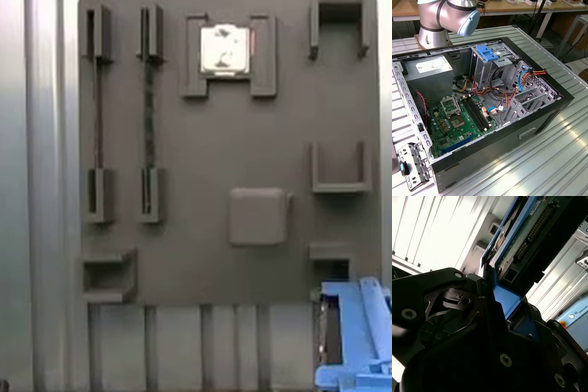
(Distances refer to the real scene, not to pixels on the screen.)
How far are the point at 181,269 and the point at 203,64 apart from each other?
0.140m

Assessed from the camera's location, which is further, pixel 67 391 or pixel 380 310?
pixel 67 391

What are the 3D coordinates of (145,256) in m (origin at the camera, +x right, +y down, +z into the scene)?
(-0.033, 0.042, 0.484)

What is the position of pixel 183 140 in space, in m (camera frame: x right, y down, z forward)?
(-0.007, -0.038, 0.476)

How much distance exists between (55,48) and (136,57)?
0.060m

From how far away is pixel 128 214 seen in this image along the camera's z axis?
0.483 m

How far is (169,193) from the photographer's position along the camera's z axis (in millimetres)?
479

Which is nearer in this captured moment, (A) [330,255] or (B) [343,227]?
(A) [330,255]

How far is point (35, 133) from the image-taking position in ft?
1.646

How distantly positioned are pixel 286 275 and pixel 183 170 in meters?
0.101

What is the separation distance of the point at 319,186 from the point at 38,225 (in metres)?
0.202

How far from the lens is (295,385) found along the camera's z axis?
1.558ft

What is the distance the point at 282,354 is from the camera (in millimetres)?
476

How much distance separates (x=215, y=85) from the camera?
0.469 metres

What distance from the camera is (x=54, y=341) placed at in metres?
0.505

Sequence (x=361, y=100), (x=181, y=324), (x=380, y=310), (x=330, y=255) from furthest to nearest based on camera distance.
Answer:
1. (x=181, y=324)
2. (x=361, y=100)
3. (x=330, y=255)
4. (x=380, y=310)

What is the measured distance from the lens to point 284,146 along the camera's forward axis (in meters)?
0.464

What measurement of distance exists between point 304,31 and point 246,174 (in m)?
0.106

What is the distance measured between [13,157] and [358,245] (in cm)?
24.8

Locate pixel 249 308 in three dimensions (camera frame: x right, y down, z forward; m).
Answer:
(0.039, 0.079, 0.479)

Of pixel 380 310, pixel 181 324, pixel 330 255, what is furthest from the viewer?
pixel 181 324

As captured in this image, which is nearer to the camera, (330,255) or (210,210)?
(330,255)

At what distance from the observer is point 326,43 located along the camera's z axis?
1.500ft
